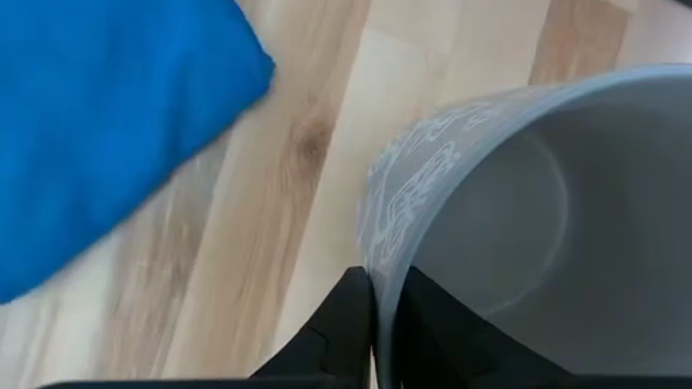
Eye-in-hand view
Question: What's the camera's distance to the spot at pixel (593, 352)? Roughly is fine. Tell me briefly.
Answer: 15 cm or so.

Question: What's the camera's distance to the spot at pixel (263, 228)? Roughly is fine. Tell me briefly.
Answer: 21 cm or so.

Question: What's the camera's distance to the spot at pixel (45, 17)? Roughly is fine. Tell me briefly.
Answer: 18 cm or so.

